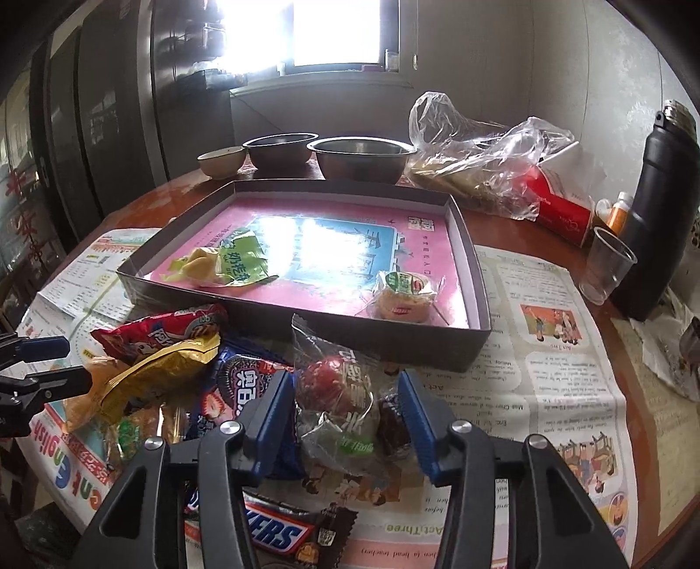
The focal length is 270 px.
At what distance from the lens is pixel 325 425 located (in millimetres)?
101

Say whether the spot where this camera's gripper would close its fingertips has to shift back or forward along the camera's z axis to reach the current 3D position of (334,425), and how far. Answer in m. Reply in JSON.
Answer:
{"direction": "back", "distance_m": 0.027}

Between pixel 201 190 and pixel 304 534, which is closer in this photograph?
pixel 304 534

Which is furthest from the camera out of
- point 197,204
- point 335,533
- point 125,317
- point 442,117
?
point 442,117

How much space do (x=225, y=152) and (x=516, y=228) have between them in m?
0.620

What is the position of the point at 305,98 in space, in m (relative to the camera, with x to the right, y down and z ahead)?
(-0.205, -1.018, 1.019)

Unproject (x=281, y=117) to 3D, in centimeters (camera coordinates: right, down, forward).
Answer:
(-33.6, -95.4, 108.9)

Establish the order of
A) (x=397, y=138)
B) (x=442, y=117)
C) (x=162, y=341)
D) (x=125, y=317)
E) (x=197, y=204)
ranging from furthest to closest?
(x=397, y=138) > (x=442, y=117) > (x=197, y=204) > (x=125, y=317) > (x=162, y=341)

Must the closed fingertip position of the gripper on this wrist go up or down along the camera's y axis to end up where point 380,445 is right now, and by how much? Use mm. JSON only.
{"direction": "down", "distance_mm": 30}

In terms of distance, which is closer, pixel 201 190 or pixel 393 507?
pixel 393 507

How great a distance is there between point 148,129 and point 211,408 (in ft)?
3.371

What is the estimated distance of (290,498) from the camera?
4.21 inches

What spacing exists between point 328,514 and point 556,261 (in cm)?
36.5

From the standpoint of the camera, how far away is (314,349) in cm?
12.5

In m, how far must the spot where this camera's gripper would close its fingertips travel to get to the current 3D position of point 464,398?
0.075

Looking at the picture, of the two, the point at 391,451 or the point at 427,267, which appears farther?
the point at 427,267

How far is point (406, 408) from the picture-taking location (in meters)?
0.101

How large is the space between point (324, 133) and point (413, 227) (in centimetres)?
117.1

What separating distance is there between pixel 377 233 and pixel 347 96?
3.889 ft

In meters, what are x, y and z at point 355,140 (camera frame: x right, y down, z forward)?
(0.016, -0.307, 0.429)

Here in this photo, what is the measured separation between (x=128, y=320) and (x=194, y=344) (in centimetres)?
12.8

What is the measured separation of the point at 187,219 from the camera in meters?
0.267

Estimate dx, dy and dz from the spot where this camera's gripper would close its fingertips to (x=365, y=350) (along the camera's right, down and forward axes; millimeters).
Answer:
(10, -9, 35)

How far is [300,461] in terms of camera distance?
0.368 feet

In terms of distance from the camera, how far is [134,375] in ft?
0.381

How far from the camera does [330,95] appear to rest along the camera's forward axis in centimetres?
100.3

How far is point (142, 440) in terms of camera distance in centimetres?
9.5
